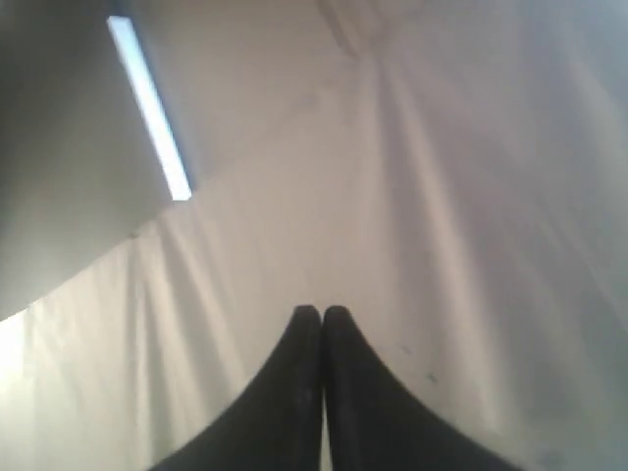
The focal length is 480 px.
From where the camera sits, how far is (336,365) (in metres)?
0.090

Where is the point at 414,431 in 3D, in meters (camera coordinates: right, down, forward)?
(0.014, 0.031, 0.069)

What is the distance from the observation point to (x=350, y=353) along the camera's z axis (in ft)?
0.304

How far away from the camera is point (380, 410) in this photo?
0.244 ft

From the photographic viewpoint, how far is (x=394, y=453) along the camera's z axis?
0.205 ft

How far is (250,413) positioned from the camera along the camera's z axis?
73mm

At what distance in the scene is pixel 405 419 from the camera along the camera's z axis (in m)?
0.072

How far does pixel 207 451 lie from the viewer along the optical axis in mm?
65

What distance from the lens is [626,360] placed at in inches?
18.82

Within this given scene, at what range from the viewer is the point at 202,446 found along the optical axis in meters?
0.062
